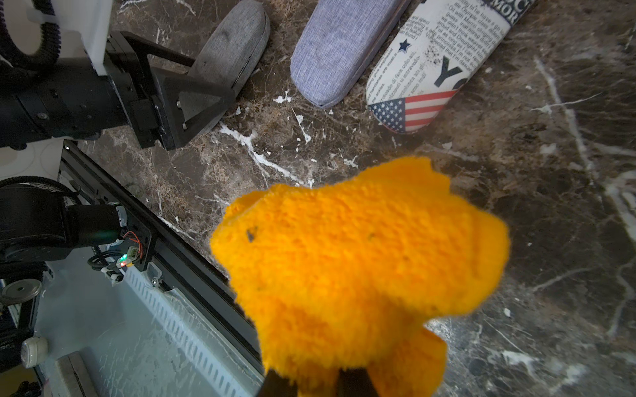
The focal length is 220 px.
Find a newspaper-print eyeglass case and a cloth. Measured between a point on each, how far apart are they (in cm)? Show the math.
Newspaper-print eyeglass case: pixel (438, 65), depth ≈ 15.7 cm
Cloth: pixel (361, 262), depth ≈ 6.2 cm
Gap in the image plane ≈ 12.7 cm
Depth gap = 15.7 - 6.2 = 9.5 cm
Distance = sqrt(gap in the image plane^2 + depth gap^2) = sqrt(12.7^2 + 9.5^2) = 15.9 cm
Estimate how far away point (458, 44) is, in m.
0.151
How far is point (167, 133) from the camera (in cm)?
21.6
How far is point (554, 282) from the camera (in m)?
0.154
